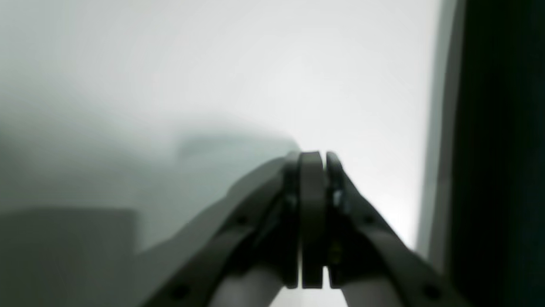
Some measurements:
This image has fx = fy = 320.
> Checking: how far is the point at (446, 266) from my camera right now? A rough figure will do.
141 mm.
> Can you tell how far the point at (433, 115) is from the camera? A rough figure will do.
Roughly 139 mm from the viewpoint.
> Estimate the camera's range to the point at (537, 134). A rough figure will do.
140 mm from the camera.
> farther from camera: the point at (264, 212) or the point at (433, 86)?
The point at (433, 86) is further.
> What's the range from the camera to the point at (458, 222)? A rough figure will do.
The depth is 140 mm.
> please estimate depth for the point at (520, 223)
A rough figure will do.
It's 141 mm away.
